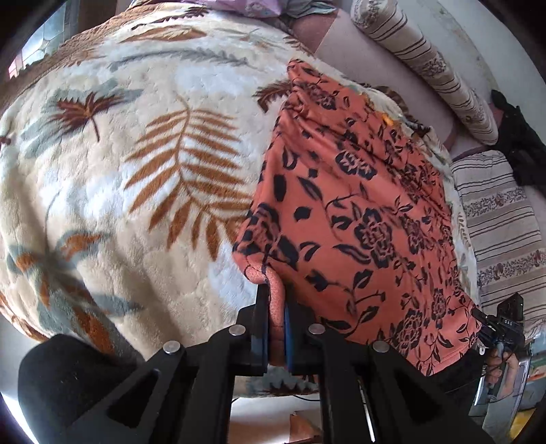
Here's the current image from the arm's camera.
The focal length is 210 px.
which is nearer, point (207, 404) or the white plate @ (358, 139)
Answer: There isn't a white plate in this view.
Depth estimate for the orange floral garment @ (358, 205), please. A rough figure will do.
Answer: The camera is 0.22 m from the orange floral garment @ (358, 205).
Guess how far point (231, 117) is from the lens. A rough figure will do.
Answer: The depth is 0.20 m.
